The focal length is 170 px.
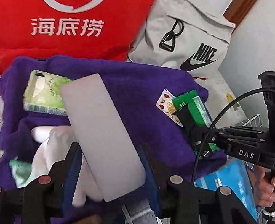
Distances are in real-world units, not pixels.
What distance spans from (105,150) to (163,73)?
0.264 metres

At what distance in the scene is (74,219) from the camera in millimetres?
119

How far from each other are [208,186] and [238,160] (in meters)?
0.071

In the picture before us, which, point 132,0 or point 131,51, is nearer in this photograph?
point 132,0

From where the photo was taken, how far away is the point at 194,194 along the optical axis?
71 millimetres

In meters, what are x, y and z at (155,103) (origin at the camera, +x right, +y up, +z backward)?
(0.034, 0.015, -0.306)

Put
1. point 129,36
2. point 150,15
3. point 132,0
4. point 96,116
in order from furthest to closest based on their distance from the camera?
point 150,15, point 129,36, point 132,0, point 96,116

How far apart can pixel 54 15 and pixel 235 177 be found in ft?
1.142

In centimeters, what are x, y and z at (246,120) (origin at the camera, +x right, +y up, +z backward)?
(32.4, -2.9, -42.1)

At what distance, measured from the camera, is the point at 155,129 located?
0.905ft

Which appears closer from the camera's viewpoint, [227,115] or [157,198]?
[157,198]

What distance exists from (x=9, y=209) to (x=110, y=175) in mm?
60

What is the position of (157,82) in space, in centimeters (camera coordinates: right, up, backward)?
(4.0, 5.7, -33.0)

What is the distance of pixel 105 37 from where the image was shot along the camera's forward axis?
22.6 cm

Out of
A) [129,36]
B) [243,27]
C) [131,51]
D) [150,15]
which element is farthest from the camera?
[243,27]

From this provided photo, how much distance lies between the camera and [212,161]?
0.878 ft

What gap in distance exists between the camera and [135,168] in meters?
0.101

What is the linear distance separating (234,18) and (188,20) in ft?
1.357

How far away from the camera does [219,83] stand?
19.92 inches

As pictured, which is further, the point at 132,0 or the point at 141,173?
the point at 132,0

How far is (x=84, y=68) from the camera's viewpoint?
9.62 inches

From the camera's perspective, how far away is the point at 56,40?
19.7cm

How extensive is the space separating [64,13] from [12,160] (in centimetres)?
17.6
